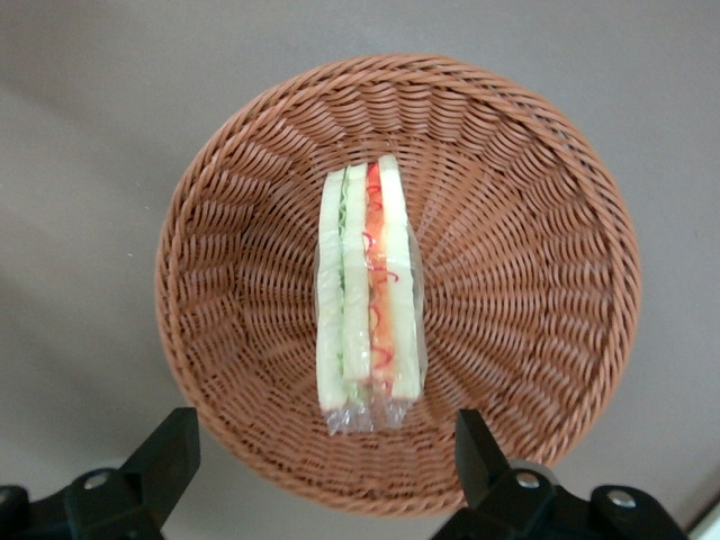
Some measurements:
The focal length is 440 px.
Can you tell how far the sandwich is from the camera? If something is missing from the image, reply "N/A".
21.8 centimeters
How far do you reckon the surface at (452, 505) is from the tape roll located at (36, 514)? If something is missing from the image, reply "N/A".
N/A
